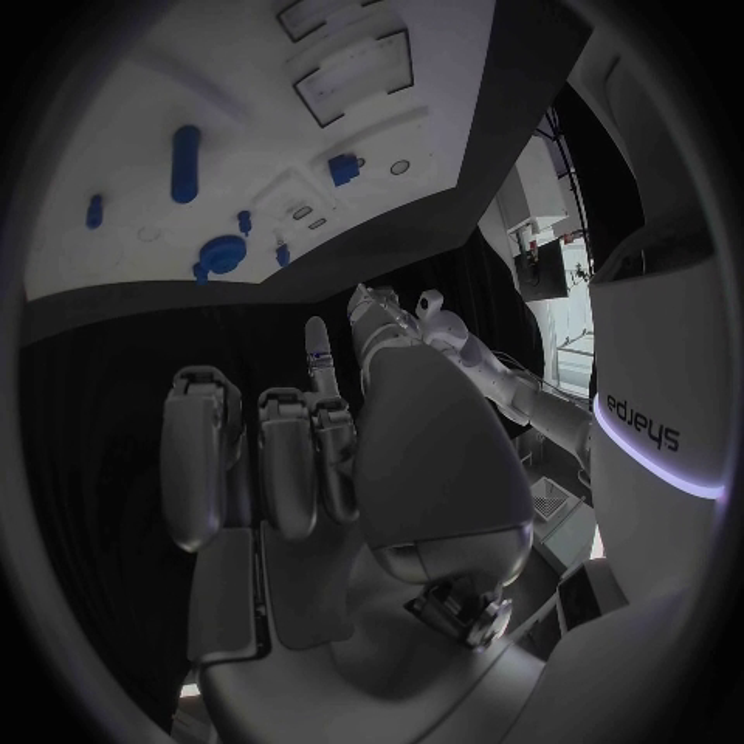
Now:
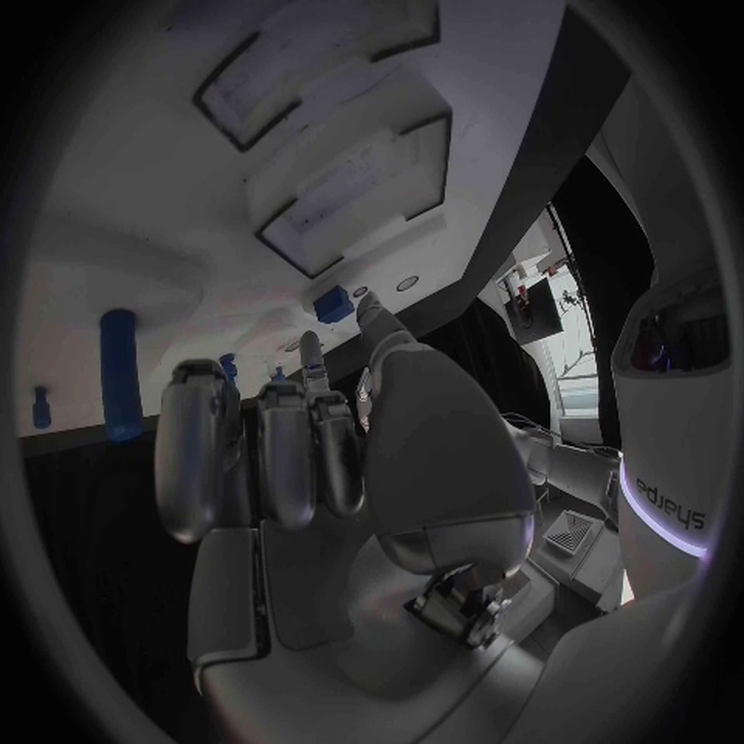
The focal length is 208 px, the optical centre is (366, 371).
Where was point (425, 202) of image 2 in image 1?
[401, 82]
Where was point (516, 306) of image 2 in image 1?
[526, 261]
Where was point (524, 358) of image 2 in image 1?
[526, 314]
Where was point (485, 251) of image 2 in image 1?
[478, 163]
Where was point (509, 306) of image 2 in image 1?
[518, 259]
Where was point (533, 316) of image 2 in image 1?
[541, 275]
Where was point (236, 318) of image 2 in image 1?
[259, 169]
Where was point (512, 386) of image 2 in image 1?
[510, 336]
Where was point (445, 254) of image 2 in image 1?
[434, 148]
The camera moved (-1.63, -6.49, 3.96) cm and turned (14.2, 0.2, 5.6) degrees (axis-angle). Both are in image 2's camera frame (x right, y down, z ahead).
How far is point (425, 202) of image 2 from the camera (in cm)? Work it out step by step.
Same point in image 1: (401, 82)
Lens distortion: too large to triangulate
Depth by eye ≈ 7.3 cm
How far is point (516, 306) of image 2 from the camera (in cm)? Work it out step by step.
Same point in image 1: (526, 261)
Lens distortion: too large to triangulate
Depth by eye ≈ 138.1 cm
